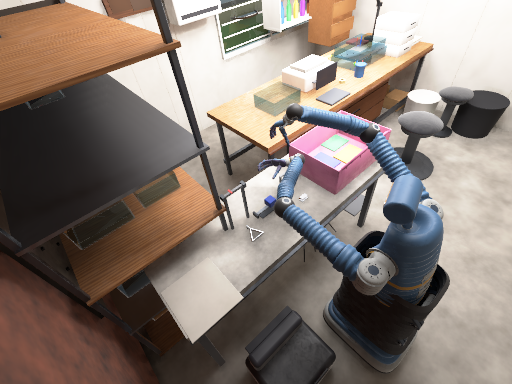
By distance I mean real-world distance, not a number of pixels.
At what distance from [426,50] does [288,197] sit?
10.513 ft

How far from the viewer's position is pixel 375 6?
3.74 metres

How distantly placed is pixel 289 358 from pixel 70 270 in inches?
55.67

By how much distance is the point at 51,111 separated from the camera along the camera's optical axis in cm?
169.1

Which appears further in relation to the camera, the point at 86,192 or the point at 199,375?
the point at 199,375

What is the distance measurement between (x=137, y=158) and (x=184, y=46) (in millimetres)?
2659

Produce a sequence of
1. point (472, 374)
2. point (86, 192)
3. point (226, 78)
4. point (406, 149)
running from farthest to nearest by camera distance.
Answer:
point (226, 78)
point (406, 149)
point (472, 374)
point (86, 192)

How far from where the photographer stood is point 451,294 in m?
2.08

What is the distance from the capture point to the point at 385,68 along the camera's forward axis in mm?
2989

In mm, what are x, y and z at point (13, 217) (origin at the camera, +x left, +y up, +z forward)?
(956, -101, 1049)

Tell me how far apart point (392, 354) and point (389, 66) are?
9.405 ft

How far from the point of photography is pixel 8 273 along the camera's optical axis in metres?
1.01

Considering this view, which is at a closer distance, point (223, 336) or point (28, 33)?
point (28, 33)

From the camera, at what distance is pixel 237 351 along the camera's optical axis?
1.95 m

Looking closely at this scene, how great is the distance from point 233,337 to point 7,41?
217.7cm

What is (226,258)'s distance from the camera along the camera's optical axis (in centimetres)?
157.6

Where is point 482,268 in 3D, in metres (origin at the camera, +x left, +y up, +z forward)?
(-1.867, -0.630, 2.194)

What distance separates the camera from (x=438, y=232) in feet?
3.57

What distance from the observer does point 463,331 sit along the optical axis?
1896 millimetres

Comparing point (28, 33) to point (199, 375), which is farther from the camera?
point (199, 375)

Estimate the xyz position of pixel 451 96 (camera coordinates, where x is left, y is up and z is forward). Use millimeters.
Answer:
(-2237, 1093, 3045)

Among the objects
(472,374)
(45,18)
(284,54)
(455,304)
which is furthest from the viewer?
(284,54)

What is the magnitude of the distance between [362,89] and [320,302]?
2.10 metres
